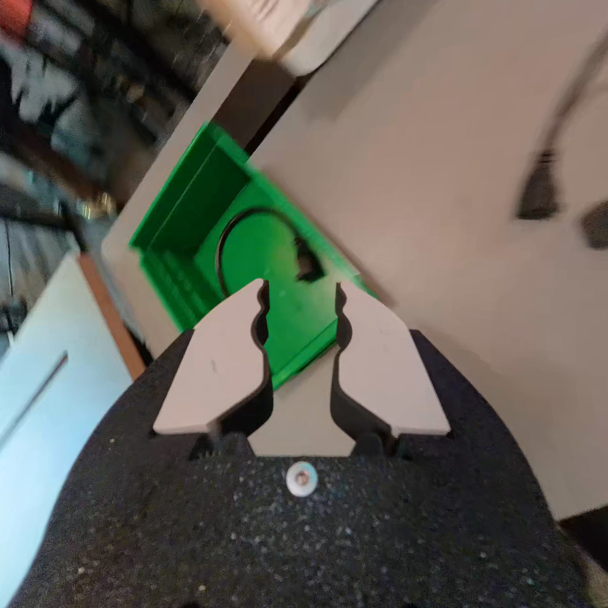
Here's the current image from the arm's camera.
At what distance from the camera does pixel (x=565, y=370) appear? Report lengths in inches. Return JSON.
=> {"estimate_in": 9.8}
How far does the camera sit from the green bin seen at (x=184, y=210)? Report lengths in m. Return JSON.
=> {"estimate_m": 0.379}
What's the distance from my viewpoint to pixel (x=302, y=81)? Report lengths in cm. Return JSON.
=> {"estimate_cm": 37.6}
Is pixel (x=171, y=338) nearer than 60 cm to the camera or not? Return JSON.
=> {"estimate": true}
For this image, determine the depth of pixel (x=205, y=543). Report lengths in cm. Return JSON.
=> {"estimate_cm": 4.1}
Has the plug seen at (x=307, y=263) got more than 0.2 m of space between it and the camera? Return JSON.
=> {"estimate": true}
